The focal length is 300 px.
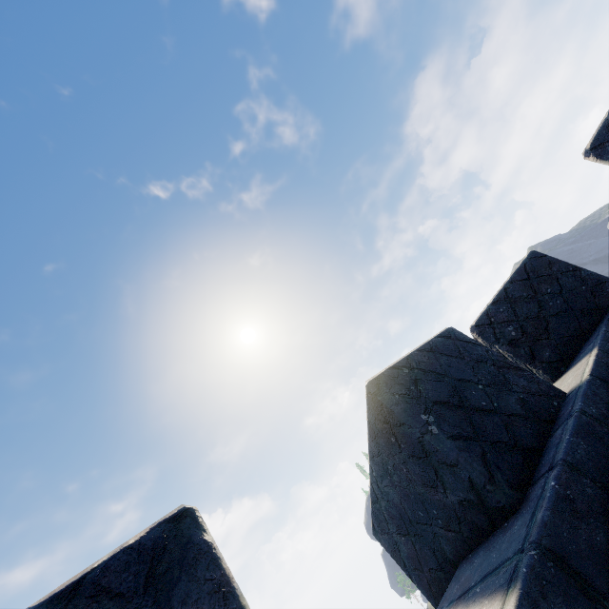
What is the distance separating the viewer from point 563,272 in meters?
3.61

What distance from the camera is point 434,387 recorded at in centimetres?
210

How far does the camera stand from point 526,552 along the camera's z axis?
1.10m

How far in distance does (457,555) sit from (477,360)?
1333mm

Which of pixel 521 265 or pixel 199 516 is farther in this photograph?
pixel 521 265

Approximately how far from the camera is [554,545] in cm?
109

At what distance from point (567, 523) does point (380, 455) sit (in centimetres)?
106

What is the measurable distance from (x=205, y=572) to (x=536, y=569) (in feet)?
3.69

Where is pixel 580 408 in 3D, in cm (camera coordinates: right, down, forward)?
(162, 61, 178)

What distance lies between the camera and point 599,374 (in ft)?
6.97

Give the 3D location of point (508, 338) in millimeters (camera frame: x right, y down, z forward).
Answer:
(2374, 393, 3541)

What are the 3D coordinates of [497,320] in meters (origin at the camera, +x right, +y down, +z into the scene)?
(2.32, 0.19, 3.67)

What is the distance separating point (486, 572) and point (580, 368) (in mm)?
1993

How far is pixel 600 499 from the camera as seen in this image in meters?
1.29

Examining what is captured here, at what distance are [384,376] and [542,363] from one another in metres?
2.37

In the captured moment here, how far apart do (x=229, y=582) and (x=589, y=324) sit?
13.5 feet

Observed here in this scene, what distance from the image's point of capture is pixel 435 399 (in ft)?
6.59

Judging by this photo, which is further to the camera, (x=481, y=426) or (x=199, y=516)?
(x=481, y=426)

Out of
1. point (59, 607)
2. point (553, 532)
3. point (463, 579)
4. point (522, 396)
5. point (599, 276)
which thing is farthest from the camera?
point (599, 276)

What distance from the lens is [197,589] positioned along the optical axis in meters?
1.03

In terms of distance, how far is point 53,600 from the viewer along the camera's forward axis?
0.94m

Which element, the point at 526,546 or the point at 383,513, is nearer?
the point at 526,546

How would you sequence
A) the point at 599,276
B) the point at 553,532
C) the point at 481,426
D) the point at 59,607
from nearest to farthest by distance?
the point at 59,607 < the point at 553,532 < the point at 481,426 < the point at 599,276
